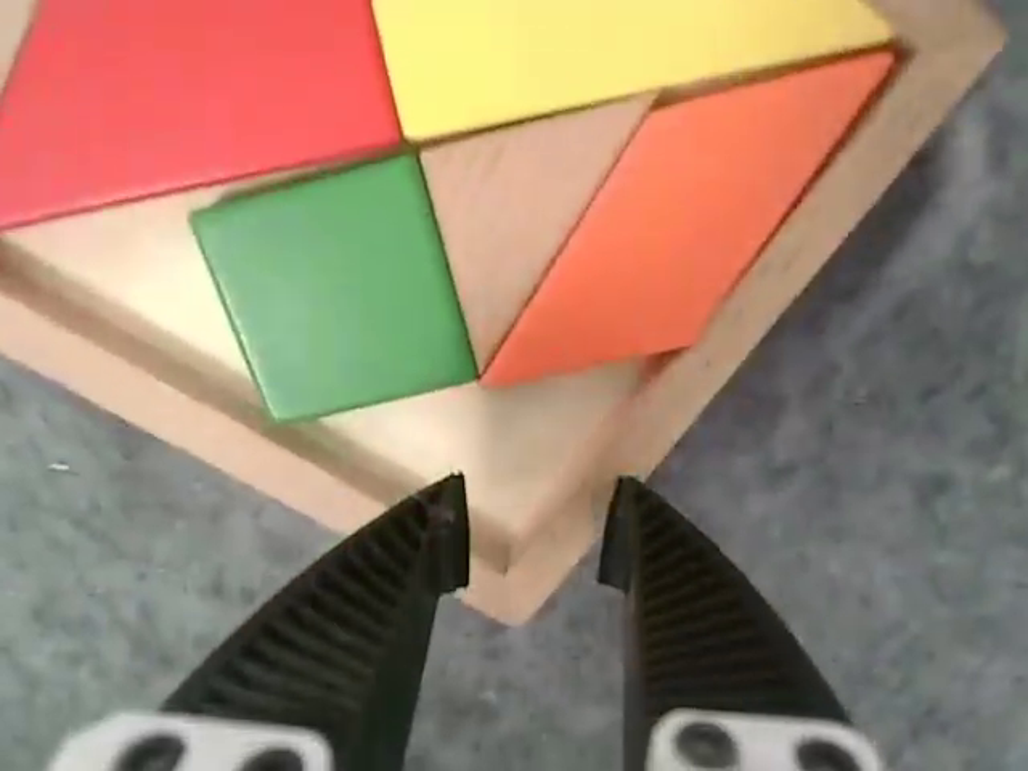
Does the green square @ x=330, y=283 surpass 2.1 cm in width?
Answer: yes
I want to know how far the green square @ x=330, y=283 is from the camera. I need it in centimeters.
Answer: Roughly 11 cm.
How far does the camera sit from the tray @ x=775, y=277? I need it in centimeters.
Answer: Estimated at 11 cm.
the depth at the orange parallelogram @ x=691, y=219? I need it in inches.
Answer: Roughly 4 in from the viewpoint.
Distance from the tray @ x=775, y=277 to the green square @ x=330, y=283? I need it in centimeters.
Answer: Estimated: 7 cm.
